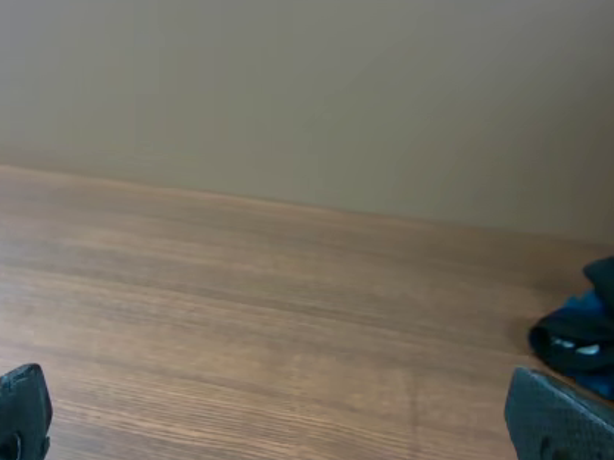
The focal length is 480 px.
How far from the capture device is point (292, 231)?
22.06 inches

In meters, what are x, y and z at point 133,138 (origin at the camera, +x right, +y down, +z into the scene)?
(-0.224, -0.118, 0.603)

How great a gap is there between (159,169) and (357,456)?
448 mm

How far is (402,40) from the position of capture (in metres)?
0.511

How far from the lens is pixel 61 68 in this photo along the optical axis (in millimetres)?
568

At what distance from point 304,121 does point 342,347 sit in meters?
0.287

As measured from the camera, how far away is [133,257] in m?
0.474

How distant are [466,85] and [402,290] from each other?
0.780 feet

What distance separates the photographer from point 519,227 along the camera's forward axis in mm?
602

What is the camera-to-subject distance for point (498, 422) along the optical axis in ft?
1.121

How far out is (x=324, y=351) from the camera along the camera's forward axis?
1.267ft

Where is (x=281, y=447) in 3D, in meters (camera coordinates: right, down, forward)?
(-0.016, 0.136, 0.302)

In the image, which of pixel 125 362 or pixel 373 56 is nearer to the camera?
pixel 125 362

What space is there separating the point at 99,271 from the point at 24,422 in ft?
1.284

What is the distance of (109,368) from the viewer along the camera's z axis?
342 millimetres

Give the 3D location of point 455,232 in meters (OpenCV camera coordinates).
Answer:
(0.185, 0.003, 0.604)

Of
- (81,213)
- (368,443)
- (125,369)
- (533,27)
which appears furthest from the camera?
(81,213)

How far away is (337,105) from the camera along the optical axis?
21.78 inches

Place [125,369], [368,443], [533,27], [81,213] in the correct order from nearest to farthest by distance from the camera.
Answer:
[368,443] → [125,369] → [533,27] → [81,213]

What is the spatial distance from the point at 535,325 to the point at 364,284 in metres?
0.154

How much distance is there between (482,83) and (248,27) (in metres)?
0.265

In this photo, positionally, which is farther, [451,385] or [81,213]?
[81,213]

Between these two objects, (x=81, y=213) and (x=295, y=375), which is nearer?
(x=295, y=375)
